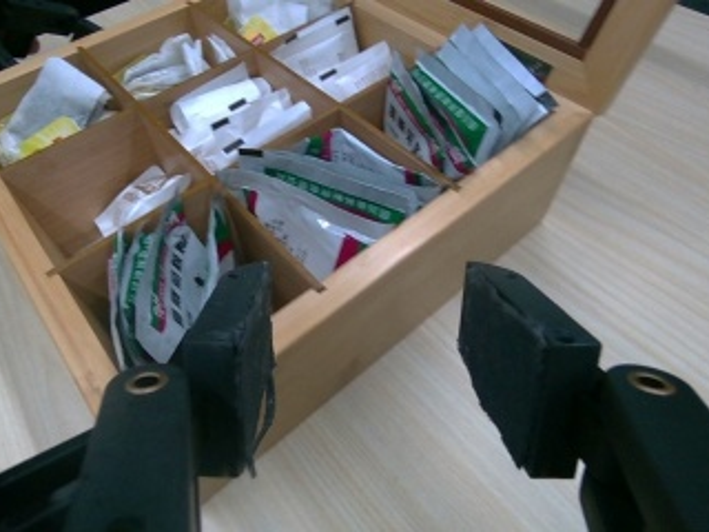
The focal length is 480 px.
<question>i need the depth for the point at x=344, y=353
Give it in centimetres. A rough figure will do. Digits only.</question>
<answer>19</answer>
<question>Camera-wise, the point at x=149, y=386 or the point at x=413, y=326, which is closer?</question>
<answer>point at x=149, y=386</answer>
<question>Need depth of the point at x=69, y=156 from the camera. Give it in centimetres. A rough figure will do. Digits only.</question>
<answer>22</answer>
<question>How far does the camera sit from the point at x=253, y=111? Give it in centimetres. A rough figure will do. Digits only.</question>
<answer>24</answer>
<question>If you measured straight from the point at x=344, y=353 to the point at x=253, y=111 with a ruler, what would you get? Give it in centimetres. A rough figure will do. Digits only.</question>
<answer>13</answer>
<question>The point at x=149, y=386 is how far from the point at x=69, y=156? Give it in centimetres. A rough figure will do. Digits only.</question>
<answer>19</answer>
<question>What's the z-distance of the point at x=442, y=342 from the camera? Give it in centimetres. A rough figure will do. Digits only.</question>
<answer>24</answer>
